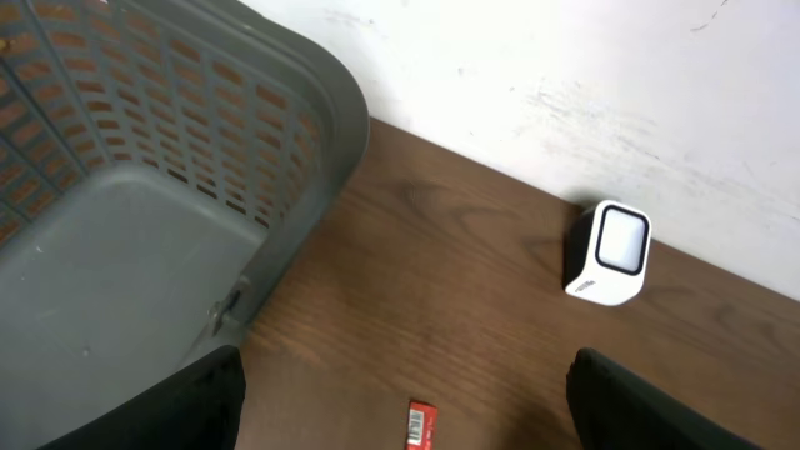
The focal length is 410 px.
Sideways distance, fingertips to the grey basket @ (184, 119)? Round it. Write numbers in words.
left by twenty centimetres
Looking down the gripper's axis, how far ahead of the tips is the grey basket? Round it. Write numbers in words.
thirty-one centimetres
